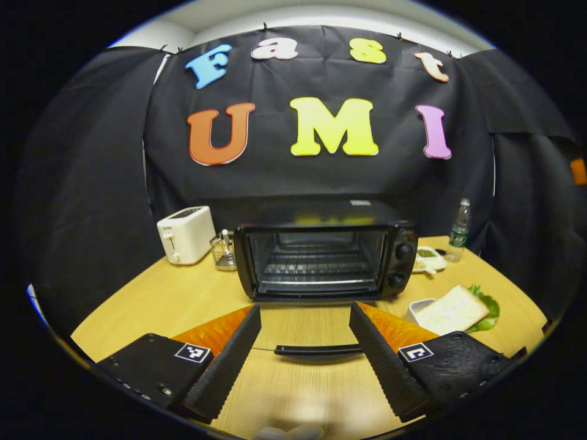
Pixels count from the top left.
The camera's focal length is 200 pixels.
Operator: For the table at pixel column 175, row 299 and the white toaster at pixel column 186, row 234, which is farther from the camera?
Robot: The white toaster.
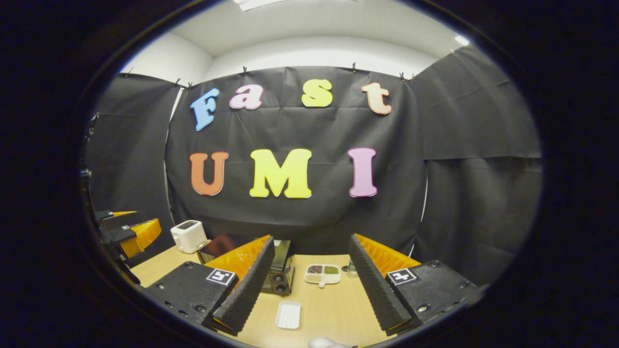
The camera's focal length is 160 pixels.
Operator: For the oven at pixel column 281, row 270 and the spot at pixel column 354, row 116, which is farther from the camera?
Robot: The spot at pixel column 354, row 116.
